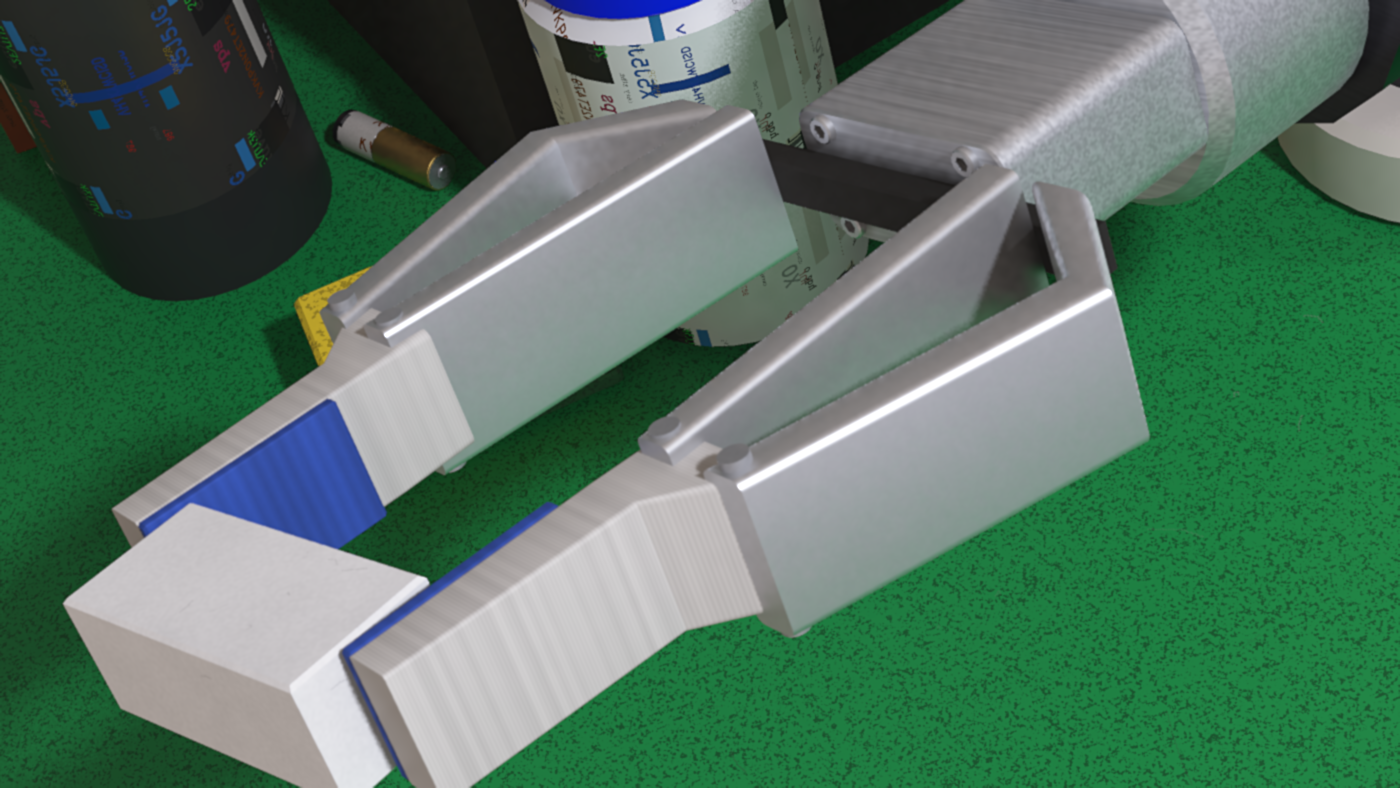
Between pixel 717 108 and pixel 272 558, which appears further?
pixel 717 108

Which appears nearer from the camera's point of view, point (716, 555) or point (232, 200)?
point (716, 555)

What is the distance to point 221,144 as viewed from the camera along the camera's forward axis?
818 mm

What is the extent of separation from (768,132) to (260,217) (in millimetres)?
210

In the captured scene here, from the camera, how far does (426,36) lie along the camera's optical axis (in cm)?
84.2

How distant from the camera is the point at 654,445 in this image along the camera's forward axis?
32.9 cm

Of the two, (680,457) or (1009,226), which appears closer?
(680,457)

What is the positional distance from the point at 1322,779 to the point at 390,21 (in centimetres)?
43.1

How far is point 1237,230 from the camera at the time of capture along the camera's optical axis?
2.546ft

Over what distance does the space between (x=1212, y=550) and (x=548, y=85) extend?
0.237 m

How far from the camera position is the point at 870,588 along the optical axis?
0.331 meters

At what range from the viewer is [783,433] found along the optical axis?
32.3cm

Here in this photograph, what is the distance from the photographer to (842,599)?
0.329 m

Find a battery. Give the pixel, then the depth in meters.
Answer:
[394,149], 0.869 meters

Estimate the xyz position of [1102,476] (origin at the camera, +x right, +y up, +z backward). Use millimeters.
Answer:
(118, -24, -721)

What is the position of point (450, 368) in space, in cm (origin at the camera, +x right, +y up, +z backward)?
(-4.0, 0.4, -39.1)

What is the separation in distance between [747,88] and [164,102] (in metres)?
0.206

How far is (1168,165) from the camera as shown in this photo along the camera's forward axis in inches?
15.69
